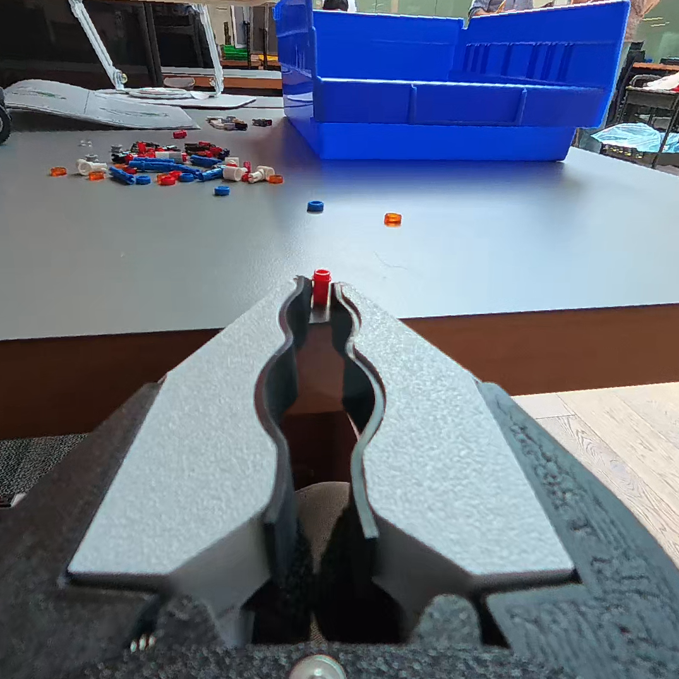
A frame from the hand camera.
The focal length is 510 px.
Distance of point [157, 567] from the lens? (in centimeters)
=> 6.4 cm.
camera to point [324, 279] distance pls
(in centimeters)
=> 14.5 cm.
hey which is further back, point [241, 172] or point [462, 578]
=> Point [241, 172].
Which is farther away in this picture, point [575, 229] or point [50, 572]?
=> Point [575, 229].
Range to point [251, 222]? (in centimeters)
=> 22.3 cm.
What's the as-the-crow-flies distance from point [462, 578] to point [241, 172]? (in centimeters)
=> 26.7 cm.
